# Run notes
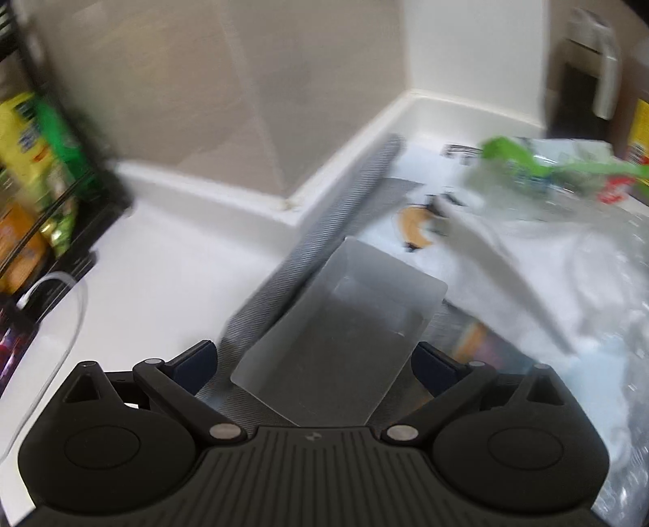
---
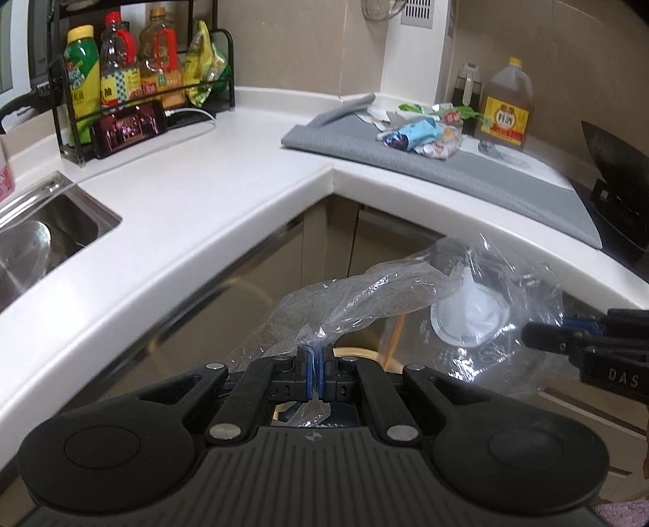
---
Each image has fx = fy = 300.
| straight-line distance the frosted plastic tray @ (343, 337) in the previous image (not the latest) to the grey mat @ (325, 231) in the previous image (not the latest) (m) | 0.06 |
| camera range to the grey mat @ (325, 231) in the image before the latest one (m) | 0.18 |
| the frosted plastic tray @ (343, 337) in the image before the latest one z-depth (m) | 0.17 |
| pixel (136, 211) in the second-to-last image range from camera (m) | 0.33 |
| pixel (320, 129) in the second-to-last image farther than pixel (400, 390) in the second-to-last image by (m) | 0.04 |
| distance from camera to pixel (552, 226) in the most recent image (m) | 0.32 |
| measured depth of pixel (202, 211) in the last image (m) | 0.29 |
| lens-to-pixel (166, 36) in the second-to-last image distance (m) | 0.11 |
